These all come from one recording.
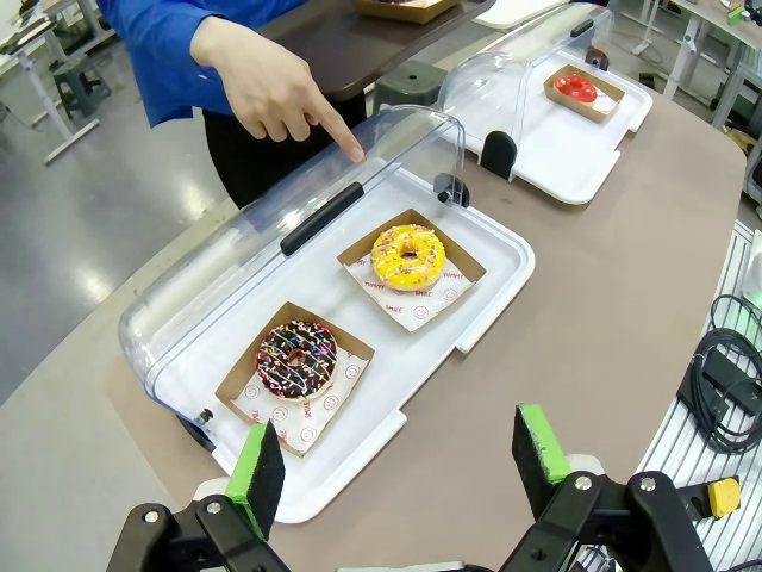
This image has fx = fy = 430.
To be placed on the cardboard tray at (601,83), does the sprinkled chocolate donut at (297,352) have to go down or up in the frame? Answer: up
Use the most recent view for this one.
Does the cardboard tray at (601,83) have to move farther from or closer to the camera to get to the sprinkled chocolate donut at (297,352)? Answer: closer
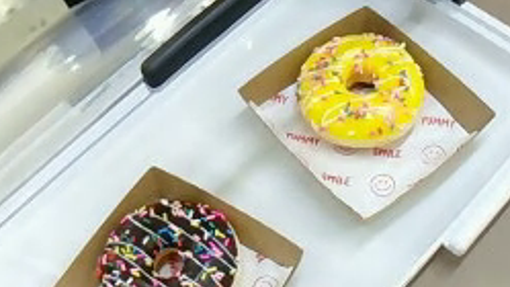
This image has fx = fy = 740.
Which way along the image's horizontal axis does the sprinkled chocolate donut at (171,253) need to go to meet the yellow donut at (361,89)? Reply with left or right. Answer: right
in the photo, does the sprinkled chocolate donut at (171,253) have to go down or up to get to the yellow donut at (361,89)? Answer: up
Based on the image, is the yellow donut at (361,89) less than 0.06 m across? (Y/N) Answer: N
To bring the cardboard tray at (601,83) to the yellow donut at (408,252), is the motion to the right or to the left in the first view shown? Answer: left
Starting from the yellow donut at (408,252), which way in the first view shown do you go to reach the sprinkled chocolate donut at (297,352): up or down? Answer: down
